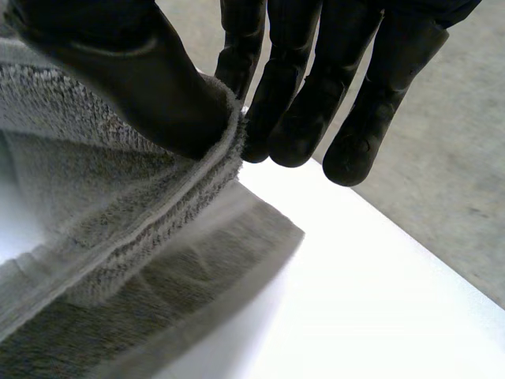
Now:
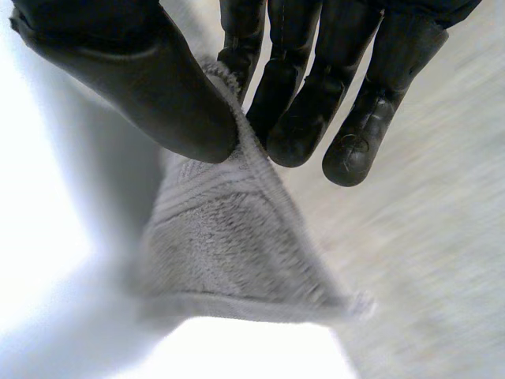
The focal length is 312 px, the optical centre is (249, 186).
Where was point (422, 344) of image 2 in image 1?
[488, 199]
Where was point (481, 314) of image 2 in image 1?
out of view
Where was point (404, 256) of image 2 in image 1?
[446, 131]
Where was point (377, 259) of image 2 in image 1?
[422, 145]
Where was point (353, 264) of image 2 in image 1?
[403, 158]
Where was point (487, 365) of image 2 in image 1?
out of view
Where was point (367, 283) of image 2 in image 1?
[421, 169]
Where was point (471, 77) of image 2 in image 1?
out of view
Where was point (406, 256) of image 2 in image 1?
[448, 131]
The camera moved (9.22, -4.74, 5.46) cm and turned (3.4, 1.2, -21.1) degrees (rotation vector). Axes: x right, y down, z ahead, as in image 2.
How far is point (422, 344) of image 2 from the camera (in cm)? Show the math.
In image 1: (488, 199)
Lens distortion: small
With the camera's turn undone = (488, 199) rotated by (-3.4, -1.2, 21.1) degrees = (457, 301)
Disparity in y = 301 − 344 = -43 px
Pixels from centre = 301 − 186 = 115 px
Depth = (focal length × move down − pixels from centre × move ahead) / disparity = (312 × (-4.74) − 115 × 5.46) / (-43) = (-1478.88 − 627.9) / (-43) = -2106.78 / (-43) = 49.0 cm
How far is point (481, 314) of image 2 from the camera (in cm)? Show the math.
In image 1: out of view, so can't triangulate
Depth by eye ≈ 44.7 cm
